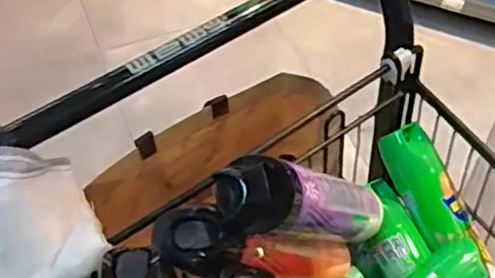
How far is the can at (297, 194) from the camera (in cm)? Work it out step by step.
Edges: (215, 193), (382, 206)
Actual size ≈ 15.6 cm
Size in pixels = sqrt((382 - 215)^2 + (206 - 193)^2) = 168 px
Focal length ≈ 600 px
Depth = focal length * actual size / size in pixels = 600 * 15.6 / 168 = 55.7 cm
